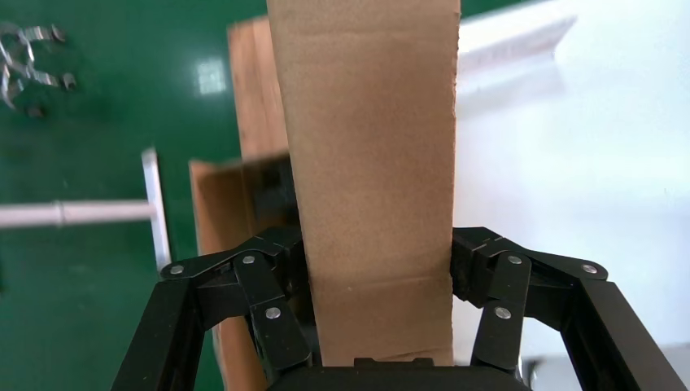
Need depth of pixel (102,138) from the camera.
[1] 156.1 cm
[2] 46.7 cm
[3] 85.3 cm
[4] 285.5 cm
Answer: 1
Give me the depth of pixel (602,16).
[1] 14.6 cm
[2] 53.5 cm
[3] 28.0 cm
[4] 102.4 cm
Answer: 2
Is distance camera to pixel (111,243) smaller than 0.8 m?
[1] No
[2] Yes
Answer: 1
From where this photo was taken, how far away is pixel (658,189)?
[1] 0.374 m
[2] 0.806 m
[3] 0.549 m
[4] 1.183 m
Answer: 3
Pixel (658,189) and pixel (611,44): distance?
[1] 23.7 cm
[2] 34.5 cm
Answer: 1
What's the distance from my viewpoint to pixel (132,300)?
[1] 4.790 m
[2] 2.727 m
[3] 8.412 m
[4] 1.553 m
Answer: 4
